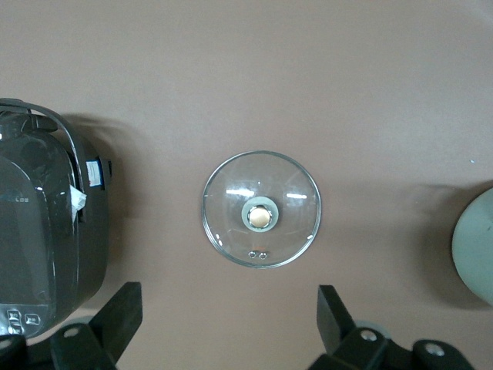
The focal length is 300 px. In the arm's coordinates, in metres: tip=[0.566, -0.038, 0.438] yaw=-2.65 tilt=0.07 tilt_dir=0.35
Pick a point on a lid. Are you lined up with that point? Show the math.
Lid: pixel (263, 206)
Spot straight below the gripper: (258, 202)
Offset right in the image: about 0.009 m
Offset up in the image: about -0.006 m
Image right, in the arm's axes = (cos(yaw), sin(yaw)) = (cos(-2.65), sin(-2.65)) = (-0.882, -0.472)
Image up, in the arm's axes = (-sin(yaw), cos(yaw)) = (0.472, -0.882)
Move = offset right * image right + offset up * image up = 0.009 * (-0.882, -0.472) + (-0.006) * (0.472, -0.882) = (-0.011, 0.001) m
New position = tip + move = (0.566, -0.038) + (-0.011, 0.001) = (0.555, -0.037) m
Length of the move = sqrt((-0.011)^2 + 0.001^2) = 0.011 m
Lined up (within 0.02 m)? 0.011 < 0.02, so yes
